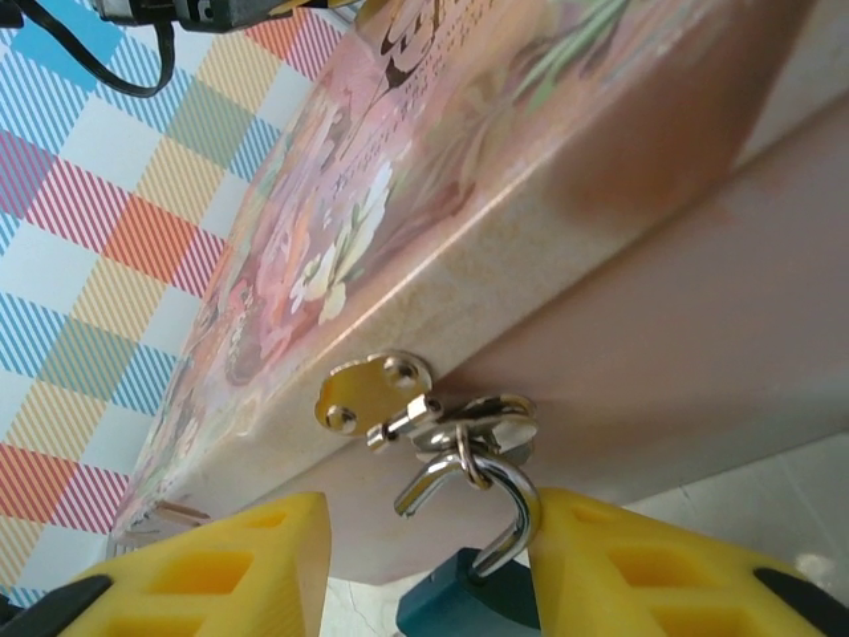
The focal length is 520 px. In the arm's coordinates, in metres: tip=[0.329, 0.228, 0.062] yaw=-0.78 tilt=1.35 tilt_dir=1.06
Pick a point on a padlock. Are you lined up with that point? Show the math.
Padlock: pixel (458, 613)
Going straight down, the gripper lands at: (426, 517)
Error right in the image ≈ -0.006 m (as if seen from straight overhead; perspective puts the point's pixel right of the landing spot)
Error up in the image ≈ -0.013 m
Image right, in the arm's axes = (cos(yaw), sin(yaw)) = (cos(-0.78), sin(-0.78)) = (0.711, -0.703)
Image up, in the arm's axes = (-sin(yaw), cos(yaw)) = (0.703, 0.711)
Move = error right * image right + error up * image up = -0.006 * (0.711, -0.703) + (-0.013) * (0.703, 0.711) = (-0.013, -0.005) m
Target = tip + move = (0.329, 0.228) + (-0.013, -0.005) = (0.316, 0.223) m
Length of the move = sqrt((-0.013)^2 + (-0.005)^2) = 0.014 m
Lined up (within 0.02 m)? 0.014 < 0.02, so yes
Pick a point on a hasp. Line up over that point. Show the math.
Hasp: pixel (365, 396)
Going straight down, the gripper lands at: (426, 517)
Error right in the image ≈ 0.017 m (as if seen from straight overhead; perspective puts the point's pixel left of the landing spot)
Error up in the image ≈ 0.004 m
Image right, in the arm's axes = (cos(yaw), sin(yaw)) = (cos(-0.78), sin(-0.78)) = (0.711, -0.703)
Image up, in the arm's axes = (-sin(yaw), cos(yaw)) = (0.703, 0.711)
Move = error right * image right + error up * image up = 0.017 * (0.711, -0.703) + 0.004 * (0.703, 0.711) = (0.015, -0.009) m
Target = tip + move = (0.329, 0.228) + (0.015, -0.009) = (0.344, 0.219) m
Length of the move = sqrt(0.015^2 + (-0.009)^2) = 0.017 m
Lined up to begin with (within 0.02 m)? 0.017 < 0.02, so yes
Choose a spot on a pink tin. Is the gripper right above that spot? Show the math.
Pink tin: pixel (531, 159)
Going straight down, the gripper lands at: (426, 517)
Error right in the image ≈ 0.057 m
Error up in the image ≈ 0.006 m
Image right, in the arm's axes = (cos(yaw), sin(yaw)) = (cos(-0.78), sin(-0.78)) = (0.711, -0.703)
Image up, in the arm's axes = (-sin(yaw), cos(yaw)) = (0.703, 0.711)
Move = error right * image right + error up * image up = 0.057 * (0.711, -0.703) + 0.006 * (0.703, 0.711) = (0.045, -0.036) m
Target = tip + move = (0.329, 0.228) + (0.045, -0.036) = (0.374, 0.192) m
Length of the move = sqrt(0.045^2 + (-0.036)^2) = 0.058 m
Lined up (within 0.02 m)? 0.058 >= 0.02, so no
